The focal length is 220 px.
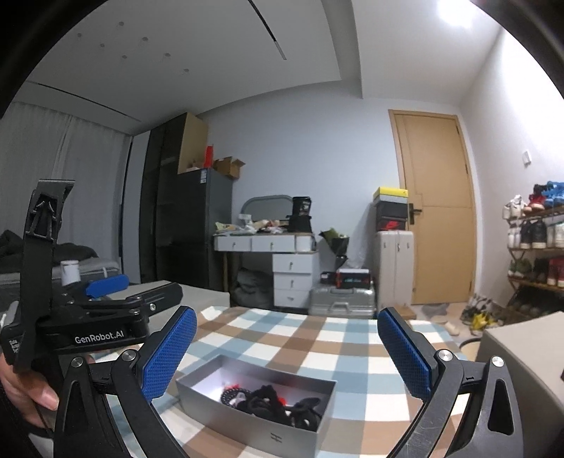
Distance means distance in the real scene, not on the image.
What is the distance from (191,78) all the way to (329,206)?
215.2cm

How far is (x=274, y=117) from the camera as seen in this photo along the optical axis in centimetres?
233.6

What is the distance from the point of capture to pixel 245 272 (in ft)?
7.060

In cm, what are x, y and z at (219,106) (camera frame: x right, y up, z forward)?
(-100.4, 200.4, 257.9)

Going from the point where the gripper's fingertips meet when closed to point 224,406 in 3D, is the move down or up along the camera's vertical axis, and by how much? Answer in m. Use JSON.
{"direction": "down", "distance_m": 0.134}

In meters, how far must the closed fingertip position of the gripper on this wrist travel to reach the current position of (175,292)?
0.094

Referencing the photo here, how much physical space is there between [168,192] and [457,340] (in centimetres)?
310.9

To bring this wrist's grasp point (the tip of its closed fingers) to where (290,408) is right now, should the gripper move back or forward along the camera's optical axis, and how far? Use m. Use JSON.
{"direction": "forward", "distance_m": 0.071}

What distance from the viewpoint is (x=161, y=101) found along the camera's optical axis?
78.93 inches

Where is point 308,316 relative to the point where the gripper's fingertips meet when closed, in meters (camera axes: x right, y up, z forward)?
(0.061, -0.190, 0.528)

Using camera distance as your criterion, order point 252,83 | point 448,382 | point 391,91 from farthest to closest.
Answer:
point 252,83 > point 391,91 > point 448,382

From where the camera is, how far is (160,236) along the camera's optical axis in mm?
2318

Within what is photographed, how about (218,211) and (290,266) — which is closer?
(290,266)

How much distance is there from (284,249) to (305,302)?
0.473 metres

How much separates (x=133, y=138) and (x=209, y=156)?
1629 millimetres

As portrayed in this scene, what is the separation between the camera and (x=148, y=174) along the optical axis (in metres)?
2.388

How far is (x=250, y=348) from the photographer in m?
0.440

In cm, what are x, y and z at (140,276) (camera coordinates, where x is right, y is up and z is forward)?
(-203.0, -42.6, 245.9)

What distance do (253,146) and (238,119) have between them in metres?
0.547

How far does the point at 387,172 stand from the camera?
1980 mm

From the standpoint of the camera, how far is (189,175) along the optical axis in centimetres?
208.8

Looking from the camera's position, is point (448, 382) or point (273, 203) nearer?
point (448, 382)

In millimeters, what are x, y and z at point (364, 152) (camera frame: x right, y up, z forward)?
(800, 970, 2042)

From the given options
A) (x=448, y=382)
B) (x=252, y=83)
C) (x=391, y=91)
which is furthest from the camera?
(x=252, y=83)

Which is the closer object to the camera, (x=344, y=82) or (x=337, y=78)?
(x=337, y=78)

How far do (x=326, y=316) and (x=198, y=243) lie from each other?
1.404 metres

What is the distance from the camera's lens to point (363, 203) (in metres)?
2.064
